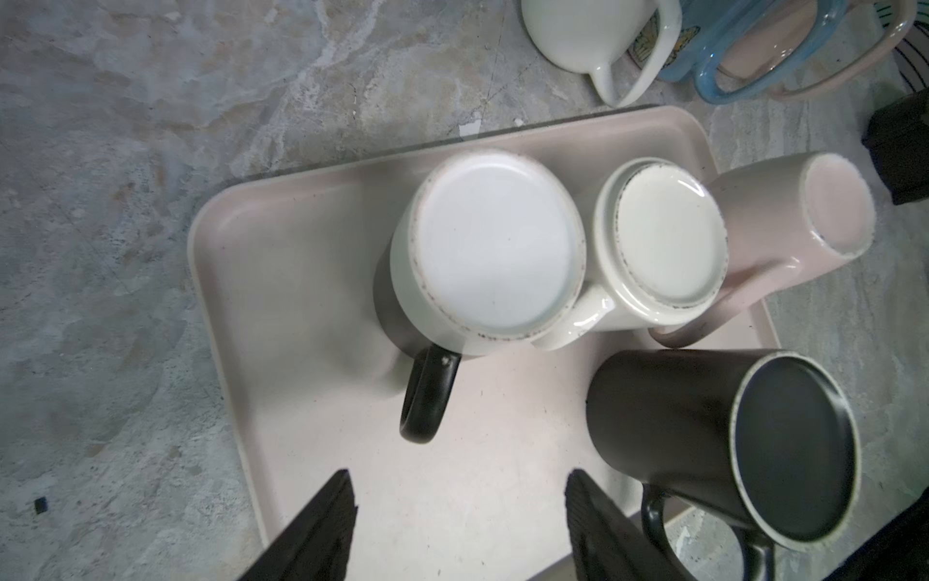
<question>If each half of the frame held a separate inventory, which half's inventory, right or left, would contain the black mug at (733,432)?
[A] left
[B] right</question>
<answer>B</answer>
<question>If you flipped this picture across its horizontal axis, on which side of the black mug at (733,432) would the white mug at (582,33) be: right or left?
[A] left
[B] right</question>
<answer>A</answer>
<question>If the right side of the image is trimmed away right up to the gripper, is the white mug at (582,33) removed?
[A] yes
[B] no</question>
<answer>A</answer>
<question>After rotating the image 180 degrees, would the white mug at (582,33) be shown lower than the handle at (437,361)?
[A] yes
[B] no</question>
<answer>A</answer>
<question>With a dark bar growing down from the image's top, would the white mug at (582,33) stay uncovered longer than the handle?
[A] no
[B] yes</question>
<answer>A</answer>
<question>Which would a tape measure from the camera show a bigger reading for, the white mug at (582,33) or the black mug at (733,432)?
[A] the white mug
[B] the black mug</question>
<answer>A</answer>
